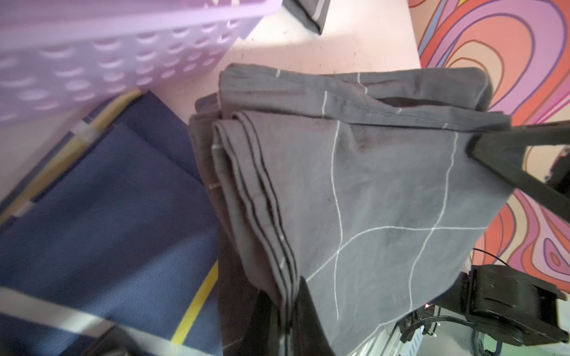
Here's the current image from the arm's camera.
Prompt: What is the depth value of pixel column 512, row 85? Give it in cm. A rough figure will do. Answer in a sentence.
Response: Relative to the camera, pixel column 512, row 85 sits at a depth of 40 cm.

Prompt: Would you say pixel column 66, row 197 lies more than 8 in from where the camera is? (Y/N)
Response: N

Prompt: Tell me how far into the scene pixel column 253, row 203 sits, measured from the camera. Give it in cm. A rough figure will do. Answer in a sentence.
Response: The range from the camera to pixel column 253, row 203 is 8 cm.

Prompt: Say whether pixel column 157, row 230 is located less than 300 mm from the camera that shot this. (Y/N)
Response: Y

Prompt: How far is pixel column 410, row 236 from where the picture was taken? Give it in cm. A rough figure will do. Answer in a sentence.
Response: The camera sees pixel column 410, row 236 at a depth of 15 cm.

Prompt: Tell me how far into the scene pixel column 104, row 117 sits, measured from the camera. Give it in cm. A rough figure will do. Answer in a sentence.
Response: In this image, the depth of pixel column 104, row 117 is roughly 12 cm.

